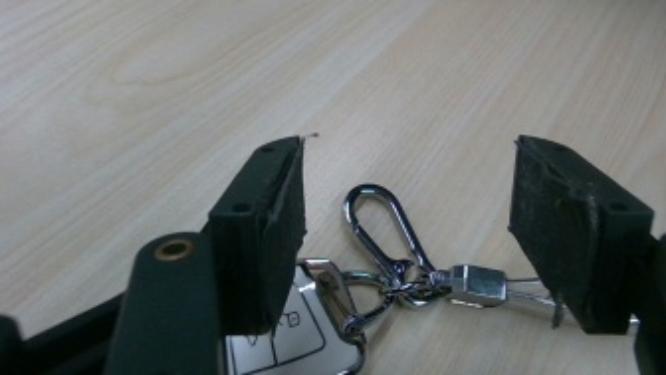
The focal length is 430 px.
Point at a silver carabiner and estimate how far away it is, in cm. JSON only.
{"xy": [397, 268], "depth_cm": 14.0}
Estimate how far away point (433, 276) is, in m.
0.14
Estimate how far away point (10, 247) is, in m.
0.13
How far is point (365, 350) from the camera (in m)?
0.12
